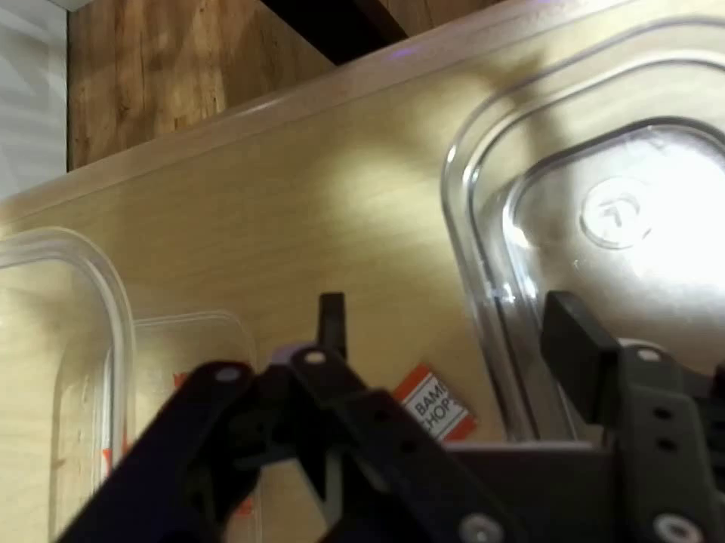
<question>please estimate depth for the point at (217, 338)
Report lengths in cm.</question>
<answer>25.1</answer>
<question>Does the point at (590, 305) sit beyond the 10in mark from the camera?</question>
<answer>no</answer>
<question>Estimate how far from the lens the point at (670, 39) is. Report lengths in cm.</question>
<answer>18.1</answer>
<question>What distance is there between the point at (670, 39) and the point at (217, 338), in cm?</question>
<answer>20.8</answer>
